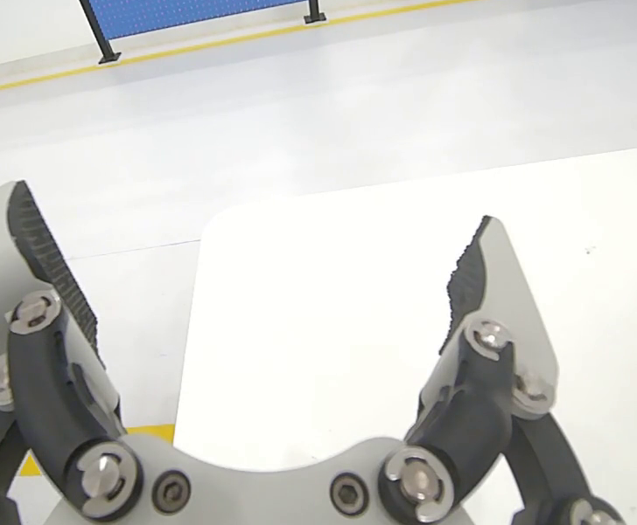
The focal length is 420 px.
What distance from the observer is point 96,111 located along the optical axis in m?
2.092

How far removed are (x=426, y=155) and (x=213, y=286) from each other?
1401mm

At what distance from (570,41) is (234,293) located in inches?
95.88

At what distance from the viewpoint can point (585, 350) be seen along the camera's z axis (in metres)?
0.366

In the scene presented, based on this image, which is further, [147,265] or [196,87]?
[196,87]

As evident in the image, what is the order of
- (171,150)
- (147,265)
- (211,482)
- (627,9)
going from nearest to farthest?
(211,482) → (147,265) → (171,150) → (627,9)

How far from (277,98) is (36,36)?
186.8 centimetres

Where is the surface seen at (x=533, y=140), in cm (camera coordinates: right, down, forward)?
(82.5, -47.1, 166.5)

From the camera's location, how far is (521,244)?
0.438 metres

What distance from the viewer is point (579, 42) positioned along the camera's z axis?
6.844 ft

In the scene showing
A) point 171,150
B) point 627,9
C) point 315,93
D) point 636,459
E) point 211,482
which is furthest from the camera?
point 627,9

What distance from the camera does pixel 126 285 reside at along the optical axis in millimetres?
1346

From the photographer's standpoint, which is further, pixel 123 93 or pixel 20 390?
pixel 123 93

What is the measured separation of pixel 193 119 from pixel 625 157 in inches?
72.04

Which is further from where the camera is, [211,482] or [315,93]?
[315,93]

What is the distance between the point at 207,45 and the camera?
2.432 metres

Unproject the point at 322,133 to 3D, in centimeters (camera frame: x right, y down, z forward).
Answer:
(2.2, -56.1, 179.6)

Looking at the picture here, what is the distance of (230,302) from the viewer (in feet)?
1.363

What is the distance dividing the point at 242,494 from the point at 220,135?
1.926 m

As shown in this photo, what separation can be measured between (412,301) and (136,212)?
4.708 feet

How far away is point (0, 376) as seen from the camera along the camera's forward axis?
0.264 feet

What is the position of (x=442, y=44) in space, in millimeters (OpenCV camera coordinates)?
(670, -1157, 2191)

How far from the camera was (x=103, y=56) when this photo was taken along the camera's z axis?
2540mm
